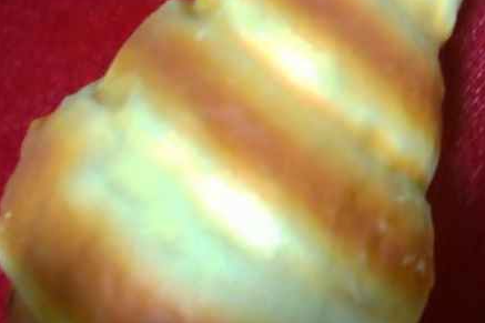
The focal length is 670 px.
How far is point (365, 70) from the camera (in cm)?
11.1
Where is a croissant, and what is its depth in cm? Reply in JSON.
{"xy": [213, 233], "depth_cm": 10.0}
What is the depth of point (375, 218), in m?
0.108
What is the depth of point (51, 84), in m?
0.159
